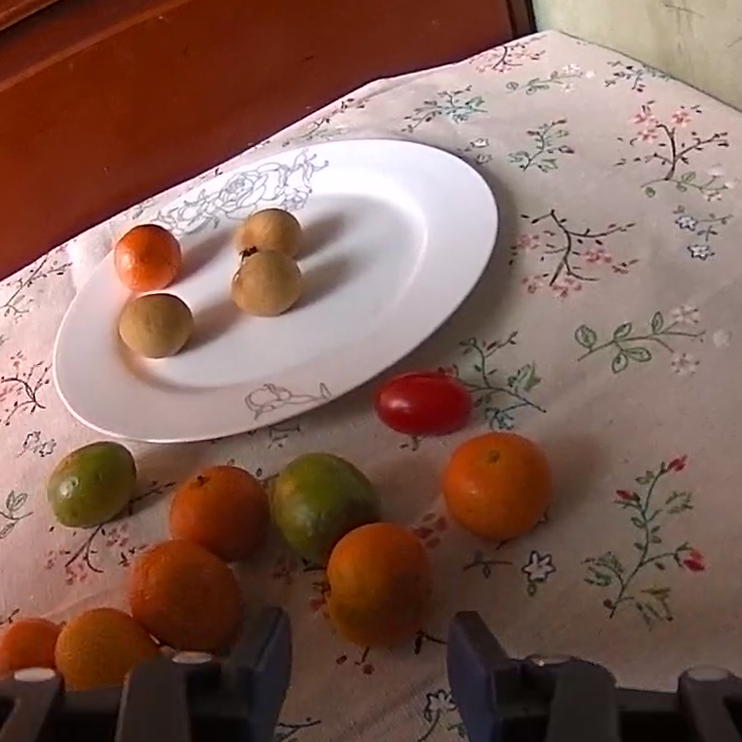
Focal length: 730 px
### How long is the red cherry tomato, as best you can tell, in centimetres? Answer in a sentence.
It measures roughly 3.0 cm.

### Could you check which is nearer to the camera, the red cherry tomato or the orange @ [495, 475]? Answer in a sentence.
That would be the orange.

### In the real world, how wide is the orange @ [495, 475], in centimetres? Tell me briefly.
roughly 3.0 cm

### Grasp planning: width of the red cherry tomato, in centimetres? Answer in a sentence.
It's about 2.0 cm across.

